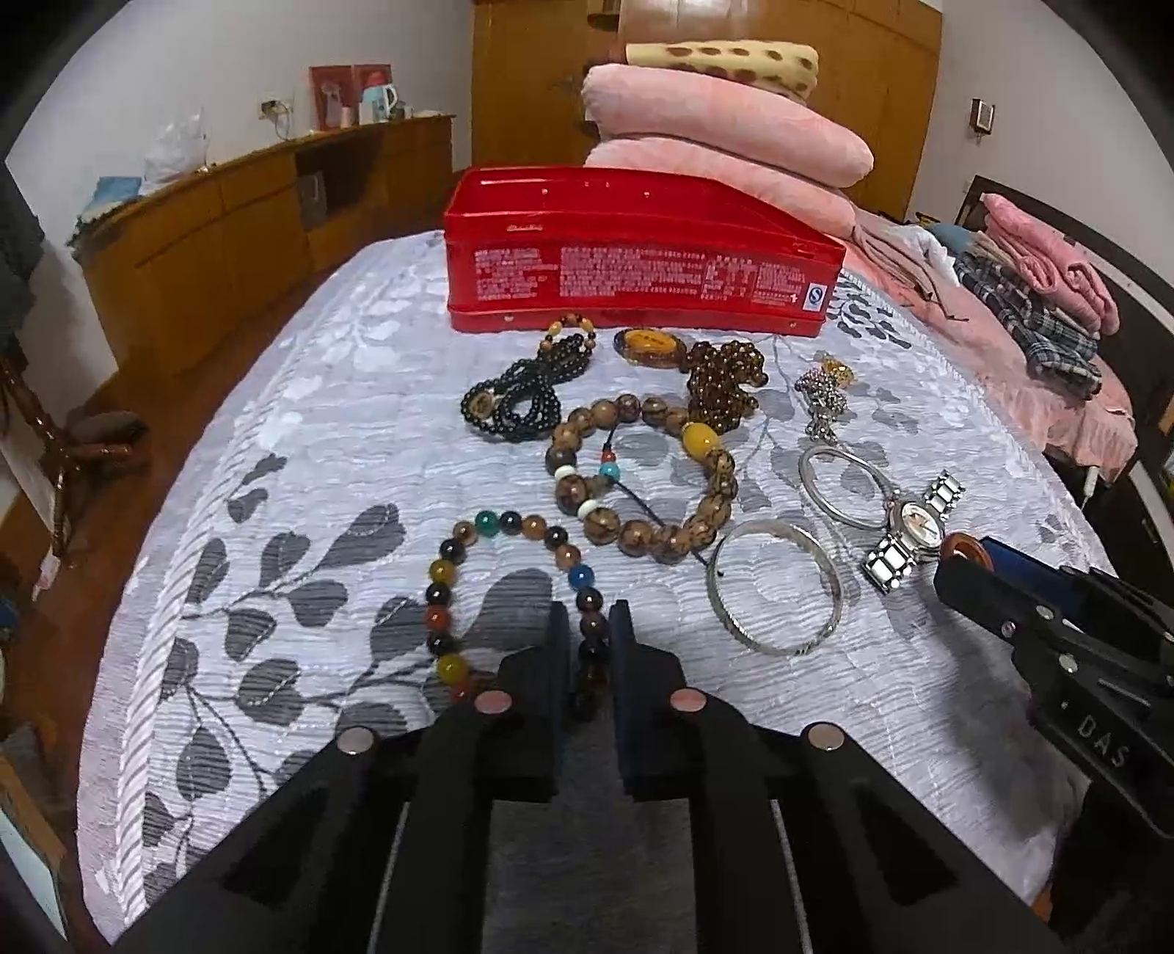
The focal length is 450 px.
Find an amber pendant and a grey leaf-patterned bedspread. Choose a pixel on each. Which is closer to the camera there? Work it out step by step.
Amber pendant: pixel (649, 346), depth ≈ 22.1 cm
Grey leaf-patterned bedspread: pixel (309, 454), depth ≈ 16.1 cm
Comparison: 16.1 < 22.1
Closer: grey leaf-patterned bedspread
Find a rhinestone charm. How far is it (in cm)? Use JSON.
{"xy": [822, 395], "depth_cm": 21.7}
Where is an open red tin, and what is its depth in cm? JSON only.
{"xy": [638, 257], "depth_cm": 21.2}
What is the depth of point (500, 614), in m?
0.125
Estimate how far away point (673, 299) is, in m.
0.235
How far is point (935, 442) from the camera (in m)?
0.204
